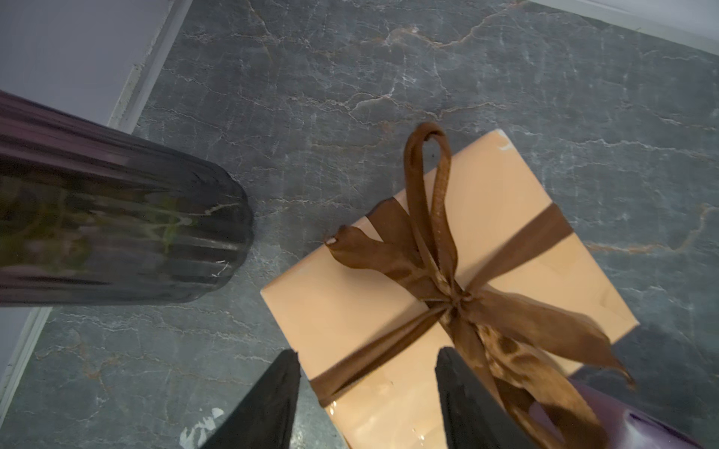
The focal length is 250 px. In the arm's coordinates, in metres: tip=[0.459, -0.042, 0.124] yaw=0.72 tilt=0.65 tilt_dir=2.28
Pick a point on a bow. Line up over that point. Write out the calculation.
Bow: at (448, 299)
Where the gripper would land: (362, 334)
Gap right in the image ~ 0.046 m
Gap up in the image ~ 0.017 m
Image right, in the arm's axes = (cos(yaw), sin(yaw)) = (cos(0.72), sin(0.72)) = (0.752, 0.659)
Image up, in the arm's axes = (-sin(yaw), cos(yaw)) = (-0.659, 0.752)
Move = gap right * image right + gap up * image up = 0.046 * (0.752, 0.659) + 0.017 * (-0.659, 0.752) = (0.023, 0.043) m
Goal = tip + move = (0.459, -0.042) + (0.023, 0.043) = (0.482, 0.001) m
Length of the move = sqrt(0.023**2 + 0.043**2) = 0.049 m
Lined up to begin with (within 0.02 m)? 0.049 >= 0.02, so no
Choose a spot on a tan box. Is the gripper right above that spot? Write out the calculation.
Tan box: at (342, 311)
Where the gripper would land: (362, 334)
Gap right in the image ~ -0.011 m
Gap up in the image ~ 0.011 m
Image right, in the arm's axes = (cos(yaw), sin(yaw)) = (cos(0.72), sin(0.72)) = (0.752, 0.659)
Image up, in the arm's axes = (-sin(yaw), cos(yaw)) = (-0.659, 0.752)
Move = gap right * image right + gap up * image up = -0.011 * (0.752, 0.659) + 0.011 * (-0.659, 0.752) = (-0.016, 0.001) m
Goal = tip + move = (0.459, -0.042) + (-0.016, 0.001) = (0.443, -0.041) m
Length of the move = sqrt((-0.016)**2 + 0.001**2) = 0.016 m
Lined up (within 0.02 m)? 0.016 < 0.02, so yes
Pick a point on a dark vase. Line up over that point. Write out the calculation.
Dark vase: at (116, 233)
Where the gripper would land: (362, 334)
Gap right in the image ~ -0.113 m
Gap up in the image ~ 0.049 m
Image right, in the arm's axes = (cos(yaw), sin(yaw)) = (cos(0.72), sin(0.72)) = (0.752, 0.659)
Image up, in the arm's axes = (-sin(yaw), cos(yaw)) = (-0.659, 0.752)
Move = gap right * image right + gap up * image up = -0.113 * (0.752, 0.659) + 0.049 * (-0.659, 0.752) = (-0.117, -0.038) m
Goal = tip + move = (0.459, -0.042) + (-0.117, -0.038) = (0.342, -0.080) m
Length of the move = sqrt((-0.117)**2 + (-0.038)**2) = 0.123 m
Lined up to begin with (within 0.02 m)? 0.123 >= 0.02, so no
